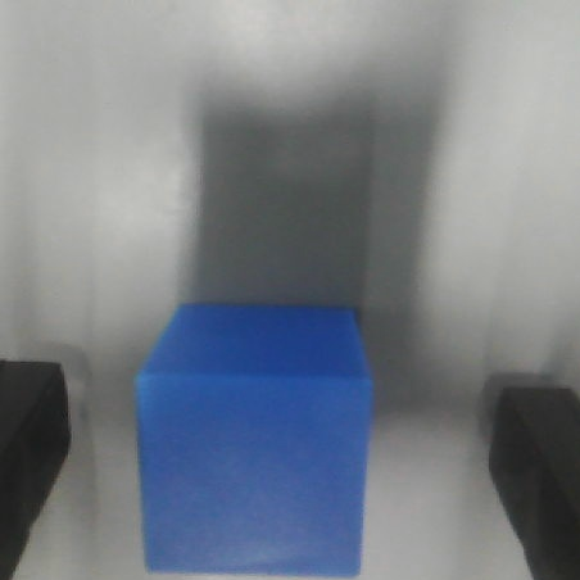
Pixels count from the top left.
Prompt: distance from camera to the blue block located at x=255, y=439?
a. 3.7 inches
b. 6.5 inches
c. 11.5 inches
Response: a

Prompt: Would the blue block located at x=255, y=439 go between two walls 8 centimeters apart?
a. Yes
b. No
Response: a

